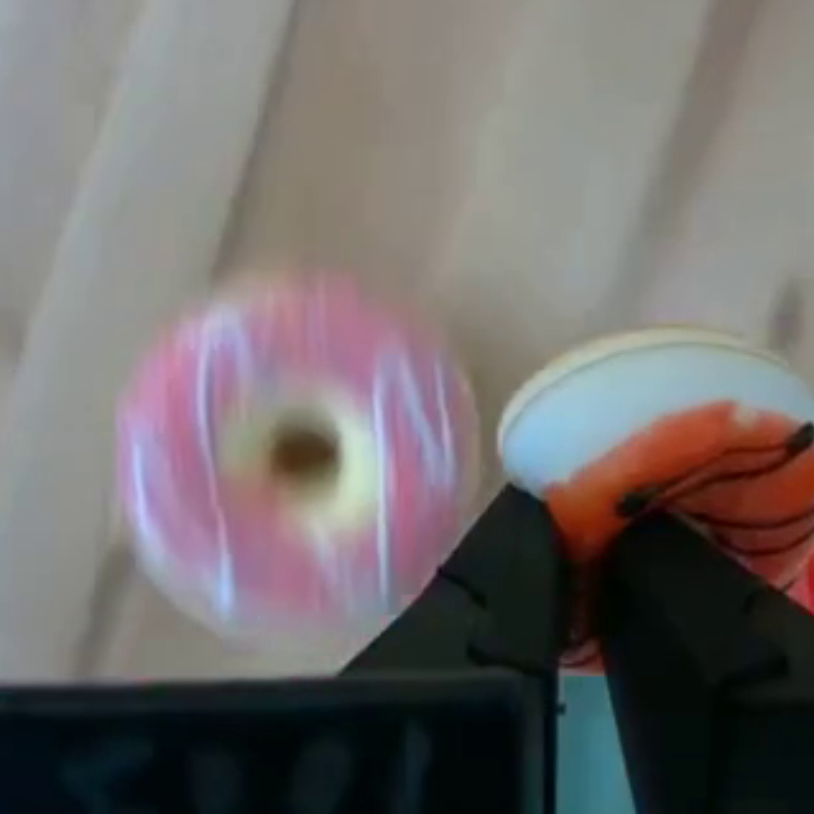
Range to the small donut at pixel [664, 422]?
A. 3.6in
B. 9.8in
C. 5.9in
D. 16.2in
A.

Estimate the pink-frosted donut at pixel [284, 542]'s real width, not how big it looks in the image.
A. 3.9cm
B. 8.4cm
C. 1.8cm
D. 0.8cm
B.

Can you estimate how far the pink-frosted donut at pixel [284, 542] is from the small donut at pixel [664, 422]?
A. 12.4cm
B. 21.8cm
A.

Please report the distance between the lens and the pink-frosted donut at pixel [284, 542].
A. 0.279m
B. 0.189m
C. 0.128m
B.

